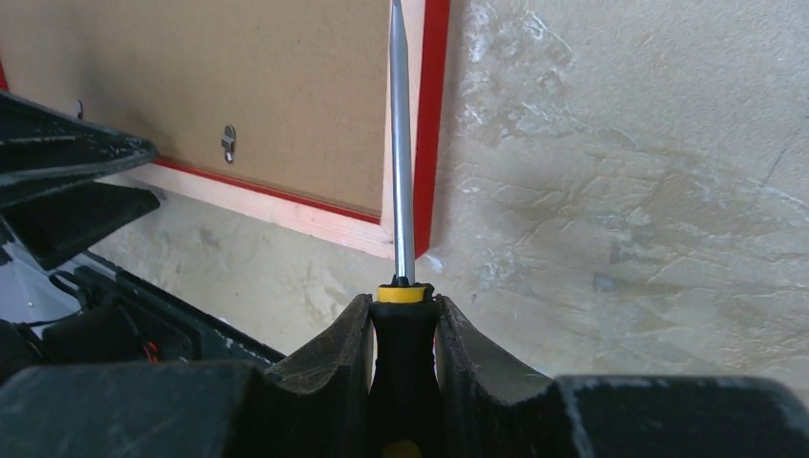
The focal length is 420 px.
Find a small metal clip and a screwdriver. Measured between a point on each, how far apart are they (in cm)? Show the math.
Small metal clip: pixel (228, 138), depth ≈ 23.8 cm
Screwdriver: pixel (405, 424), depth ≈ 11.2 cm
Offset across the image ≈ 14.9 cm
Depth offset = 23.8 − 11.2 = 12.6 cm
Distance = √(offset across the image² + depth offset²) = √(14.9² + 12.6²) = 19.5 cm
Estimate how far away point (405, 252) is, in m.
0.121
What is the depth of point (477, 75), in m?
0.167
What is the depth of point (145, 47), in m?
0.252
